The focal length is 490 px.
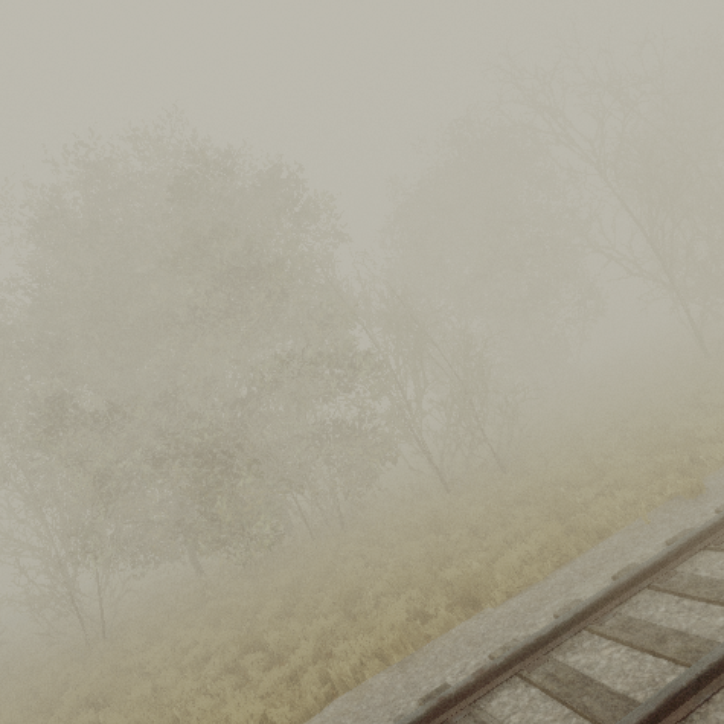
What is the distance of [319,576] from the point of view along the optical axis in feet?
42.8

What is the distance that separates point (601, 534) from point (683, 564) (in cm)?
295

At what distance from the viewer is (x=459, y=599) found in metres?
8.41

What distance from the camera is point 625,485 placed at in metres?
10.6

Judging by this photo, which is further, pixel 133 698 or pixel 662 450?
pixel 662 450

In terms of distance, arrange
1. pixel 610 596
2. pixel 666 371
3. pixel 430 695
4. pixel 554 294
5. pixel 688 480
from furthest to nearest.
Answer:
pixel 554 294 > pixel 666 371 > pixel 688 480 > pixel 610 596 > pixel 430 695

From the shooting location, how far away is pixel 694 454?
11.1 meters

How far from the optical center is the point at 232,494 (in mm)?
13467

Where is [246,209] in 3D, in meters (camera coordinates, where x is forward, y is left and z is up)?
(17.98, 4.36, 5.53)

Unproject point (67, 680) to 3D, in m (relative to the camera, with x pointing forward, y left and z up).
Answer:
(11.92, 8.05, -8.70)

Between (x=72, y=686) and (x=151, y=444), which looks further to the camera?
(x=151, y=444)

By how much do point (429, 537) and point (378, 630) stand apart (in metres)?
4.94

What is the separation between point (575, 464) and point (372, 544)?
5.56 metres

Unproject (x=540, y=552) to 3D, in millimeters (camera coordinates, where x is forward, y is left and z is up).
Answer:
(9028, -3185, -3498)

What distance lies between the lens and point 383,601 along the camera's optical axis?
9.36 metres

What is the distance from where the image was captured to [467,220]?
29.5m

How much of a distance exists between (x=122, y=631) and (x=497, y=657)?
47.9 feet

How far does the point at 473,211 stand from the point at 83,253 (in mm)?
20824

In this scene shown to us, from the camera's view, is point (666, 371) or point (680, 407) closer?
point (680, 407)

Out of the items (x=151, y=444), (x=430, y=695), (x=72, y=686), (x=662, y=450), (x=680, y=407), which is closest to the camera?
(x=430, y=695)

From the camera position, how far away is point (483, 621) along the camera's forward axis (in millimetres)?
6862

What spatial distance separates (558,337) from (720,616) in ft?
93.3

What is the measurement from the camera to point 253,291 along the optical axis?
16.0 meters
